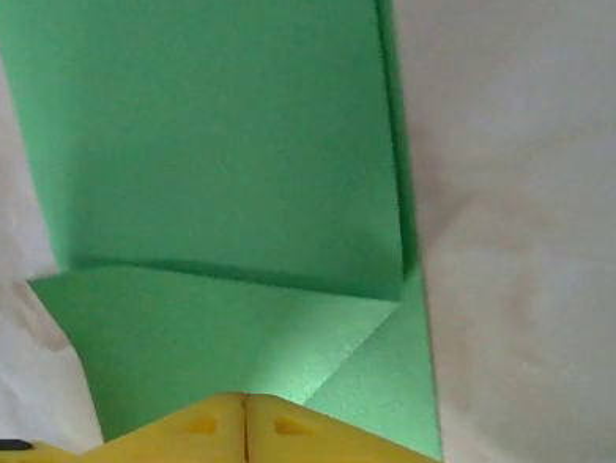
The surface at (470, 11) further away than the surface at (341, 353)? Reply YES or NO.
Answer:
NO.
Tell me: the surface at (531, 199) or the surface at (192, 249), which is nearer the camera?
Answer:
The surface at (531, 199), I think.
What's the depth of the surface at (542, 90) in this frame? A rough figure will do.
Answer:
The depth is 8 centimeters.
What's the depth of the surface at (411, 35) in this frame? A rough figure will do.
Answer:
About 8 centimeters.
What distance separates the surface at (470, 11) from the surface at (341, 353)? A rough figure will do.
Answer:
It's about 6 centimeters.
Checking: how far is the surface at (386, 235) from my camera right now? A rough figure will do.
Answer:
I'd estimate 10 centimeters.
